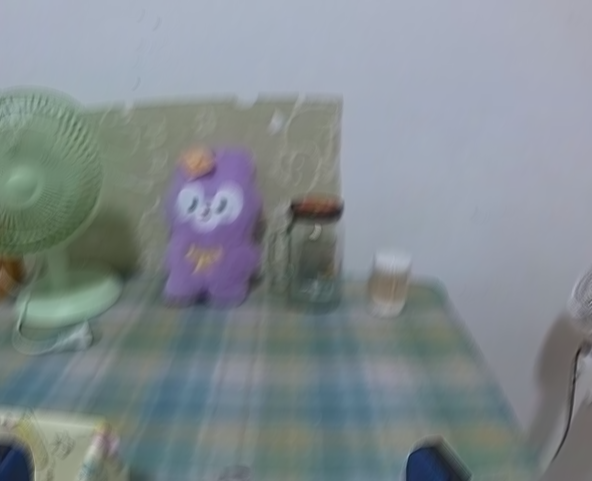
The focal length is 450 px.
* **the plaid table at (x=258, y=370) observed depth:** 48.0 cm
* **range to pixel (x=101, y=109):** 64.5 cm
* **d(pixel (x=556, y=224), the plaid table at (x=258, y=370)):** 58.8 cm
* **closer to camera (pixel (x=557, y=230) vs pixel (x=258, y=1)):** pixel (x=258, y=1)
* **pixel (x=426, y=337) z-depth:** 55.7 cm
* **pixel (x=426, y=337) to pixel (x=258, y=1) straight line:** 52.3 cm
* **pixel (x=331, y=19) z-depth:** 61.7 cm
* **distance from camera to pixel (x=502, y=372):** 79.9 cm
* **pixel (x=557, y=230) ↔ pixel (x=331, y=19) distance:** 51.0 cm
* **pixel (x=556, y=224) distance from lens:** 71.2 cm
